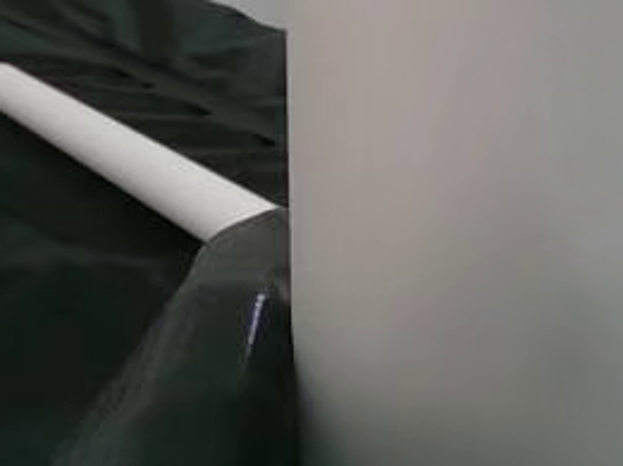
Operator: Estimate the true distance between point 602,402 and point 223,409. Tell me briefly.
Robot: Somewhere around 0.024 m.
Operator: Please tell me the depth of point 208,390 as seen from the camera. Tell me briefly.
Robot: Somewhere near 0.063 m.
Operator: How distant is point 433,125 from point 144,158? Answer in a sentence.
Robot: That's roughly 0.375 m.
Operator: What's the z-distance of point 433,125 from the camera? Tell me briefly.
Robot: 0.055 m.
